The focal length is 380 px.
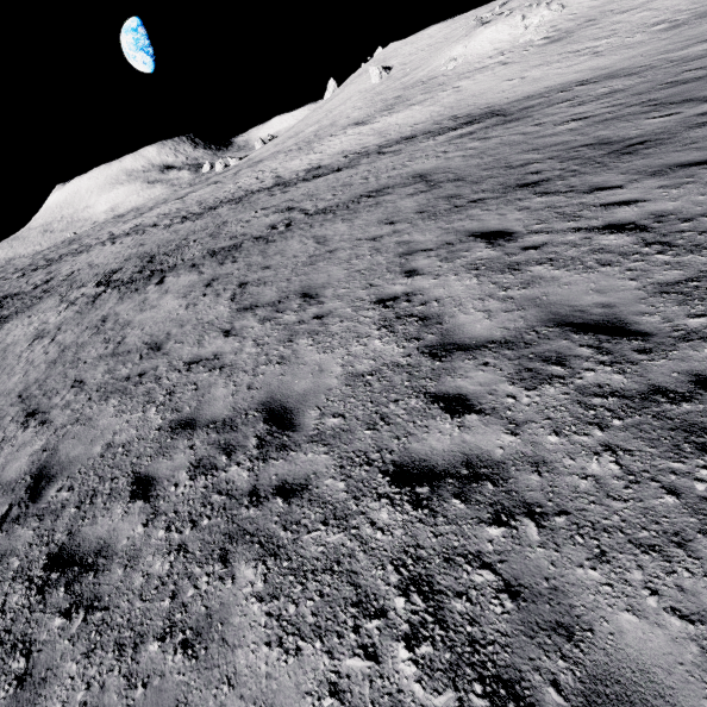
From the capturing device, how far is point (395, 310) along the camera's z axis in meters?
6.64

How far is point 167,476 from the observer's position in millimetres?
4992

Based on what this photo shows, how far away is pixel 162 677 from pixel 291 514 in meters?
1.46

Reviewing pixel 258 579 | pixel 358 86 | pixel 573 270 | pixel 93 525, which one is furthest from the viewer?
pixel 358 86

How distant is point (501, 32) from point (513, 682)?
54385 mm

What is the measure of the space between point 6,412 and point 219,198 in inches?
1377

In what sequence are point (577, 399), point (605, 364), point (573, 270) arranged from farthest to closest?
point (573, 270) > point (605, 364) > point (577, 399)

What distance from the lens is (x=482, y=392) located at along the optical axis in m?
4.23

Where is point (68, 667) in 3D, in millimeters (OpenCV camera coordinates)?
(-2382, 2620, 3228)

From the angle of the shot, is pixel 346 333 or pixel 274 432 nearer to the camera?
pixel 274 432

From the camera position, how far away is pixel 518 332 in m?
4.93

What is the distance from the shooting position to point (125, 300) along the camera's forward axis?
1498 cm

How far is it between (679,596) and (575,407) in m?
1.68

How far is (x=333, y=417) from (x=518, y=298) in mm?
3240

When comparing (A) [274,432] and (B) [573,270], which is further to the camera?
(B) [573,270]

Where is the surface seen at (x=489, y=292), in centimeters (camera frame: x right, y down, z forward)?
(217, -98, 603)

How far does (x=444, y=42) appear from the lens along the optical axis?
54988 millimetres

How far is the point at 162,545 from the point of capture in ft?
13.1

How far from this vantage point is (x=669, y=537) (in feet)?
8.05

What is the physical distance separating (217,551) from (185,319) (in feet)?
26.2

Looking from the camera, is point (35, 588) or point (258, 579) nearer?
point (258, 579)

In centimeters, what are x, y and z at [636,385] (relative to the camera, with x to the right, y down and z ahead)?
(267, 29, 356)

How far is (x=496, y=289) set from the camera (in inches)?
237
